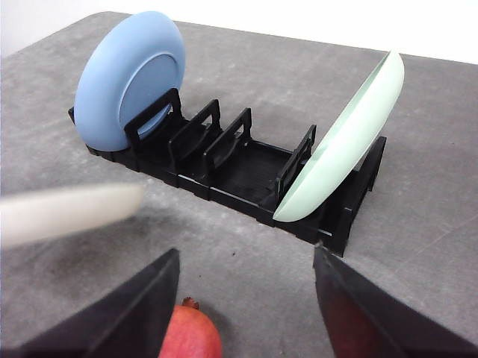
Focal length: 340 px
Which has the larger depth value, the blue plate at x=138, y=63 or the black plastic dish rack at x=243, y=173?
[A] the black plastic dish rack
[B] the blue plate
A
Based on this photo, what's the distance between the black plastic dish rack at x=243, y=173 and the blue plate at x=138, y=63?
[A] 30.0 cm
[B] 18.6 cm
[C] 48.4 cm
B
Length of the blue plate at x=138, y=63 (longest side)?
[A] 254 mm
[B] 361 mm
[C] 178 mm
C
